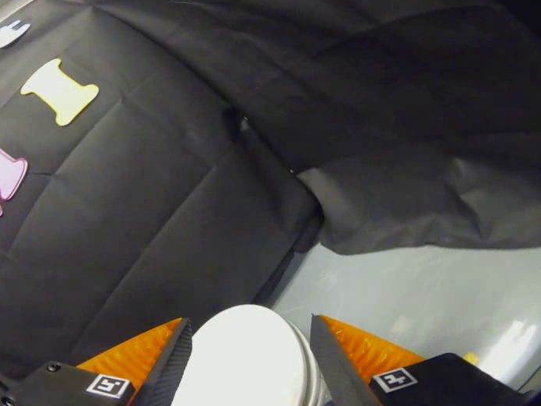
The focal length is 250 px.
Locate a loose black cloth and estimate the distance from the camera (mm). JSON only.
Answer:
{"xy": [408, 125], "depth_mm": 471}

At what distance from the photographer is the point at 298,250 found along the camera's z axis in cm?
87.3

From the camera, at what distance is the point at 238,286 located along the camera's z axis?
754 millimetres

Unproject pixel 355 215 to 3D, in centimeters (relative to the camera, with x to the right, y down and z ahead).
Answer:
(25.9, 4.0, 74.7)

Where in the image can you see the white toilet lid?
(235, 390)

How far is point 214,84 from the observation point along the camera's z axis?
63.0 cm

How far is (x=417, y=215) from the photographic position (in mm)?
563

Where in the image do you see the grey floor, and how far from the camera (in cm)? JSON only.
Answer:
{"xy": [445, 295], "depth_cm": 36.9}

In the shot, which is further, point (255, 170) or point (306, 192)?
point (306, 192)

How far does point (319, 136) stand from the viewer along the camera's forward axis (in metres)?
0.65

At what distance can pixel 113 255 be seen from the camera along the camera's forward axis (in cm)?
57.8

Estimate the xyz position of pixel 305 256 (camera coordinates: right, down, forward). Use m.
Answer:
(0.123, 0.211, 0.860)

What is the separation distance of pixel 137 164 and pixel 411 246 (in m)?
0.72

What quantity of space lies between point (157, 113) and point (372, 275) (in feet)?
2.39

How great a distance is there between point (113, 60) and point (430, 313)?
3.371ft

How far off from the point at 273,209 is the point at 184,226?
0.28 metres

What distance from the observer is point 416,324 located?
1.228 feet

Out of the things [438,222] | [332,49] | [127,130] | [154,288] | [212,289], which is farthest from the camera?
[212,289]

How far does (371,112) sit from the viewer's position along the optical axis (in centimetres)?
50.8

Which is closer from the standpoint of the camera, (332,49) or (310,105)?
(332,49)
